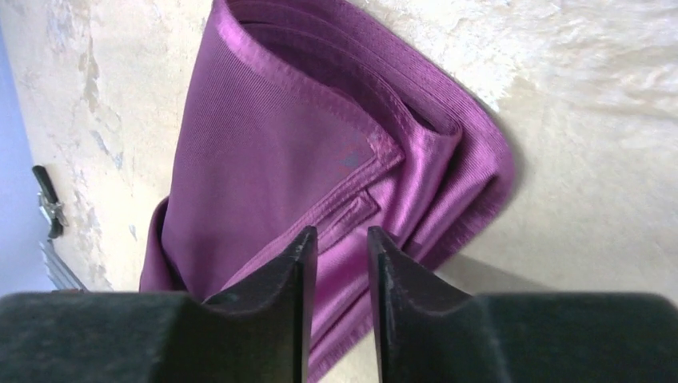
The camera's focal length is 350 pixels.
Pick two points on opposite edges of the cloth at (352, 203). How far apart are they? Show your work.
True size ≈ 14.1 cm
Endpoints: (184, 114), (450, 255)
Apparent size = sqrt((450 - 184)^2 + (255 - 114)^2) = 301 px
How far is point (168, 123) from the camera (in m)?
0.250
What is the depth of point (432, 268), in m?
0.143
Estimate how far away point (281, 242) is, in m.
0.187
